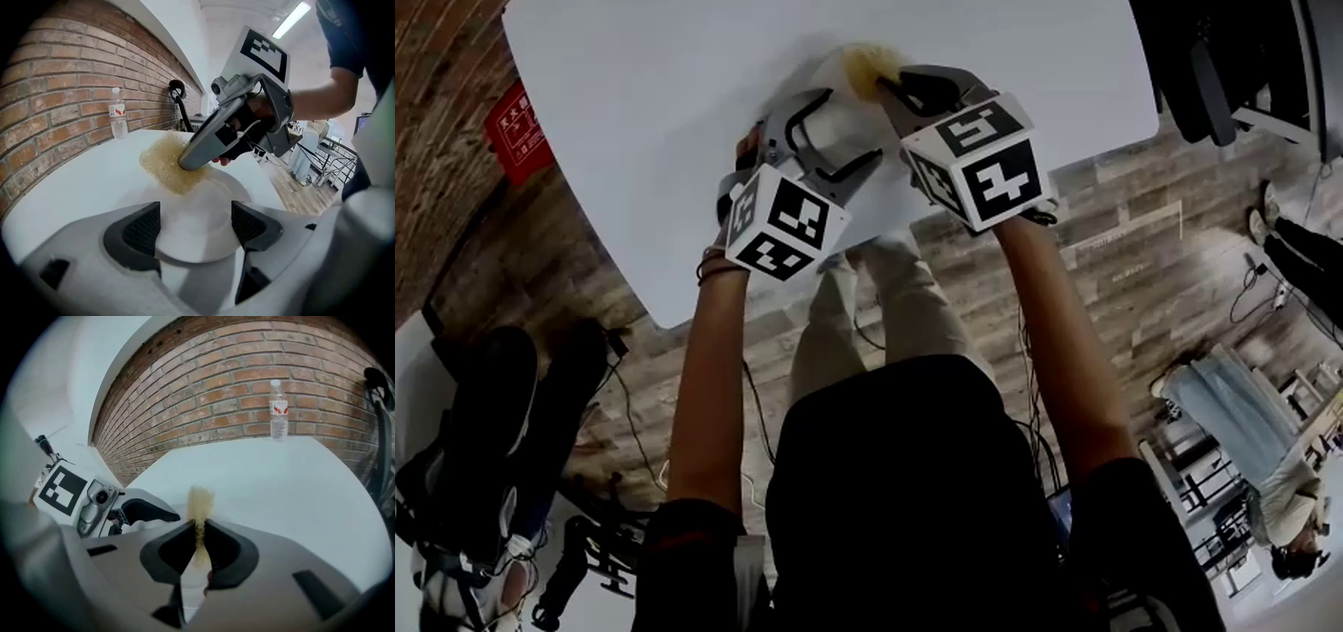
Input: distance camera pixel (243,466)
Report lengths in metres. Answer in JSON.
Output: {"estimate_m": 0.247}
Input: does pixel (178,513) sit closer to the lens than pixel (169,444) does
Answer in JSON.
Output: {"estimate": true}
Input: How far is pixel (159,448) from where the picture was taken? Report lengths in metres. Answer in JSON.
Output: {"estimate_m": 0.655}
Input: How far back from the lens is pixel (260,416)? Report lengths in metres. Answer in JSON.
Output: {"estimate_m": 0.321}
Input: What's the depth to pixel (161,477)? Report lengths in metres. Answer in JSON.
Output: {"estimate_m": 0.336}
